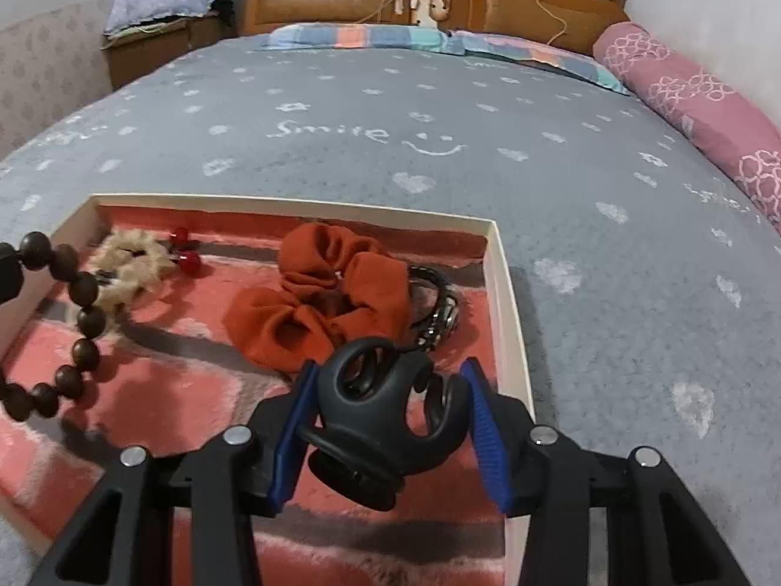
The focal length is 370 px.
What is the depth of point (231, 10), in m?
1.332
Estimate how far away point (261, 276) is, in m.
0.222
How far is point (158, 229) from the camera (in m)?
0.249
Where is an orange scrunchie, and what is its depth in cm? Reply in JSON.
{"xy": [296, 324], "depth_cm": 15.0}
